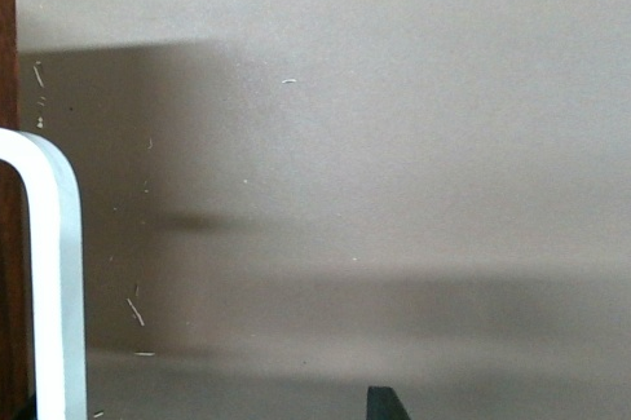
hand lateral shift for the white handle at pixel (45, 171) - Left 0.038 m.
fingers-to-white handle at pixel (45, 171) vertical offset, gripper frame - Up 0.075 m.
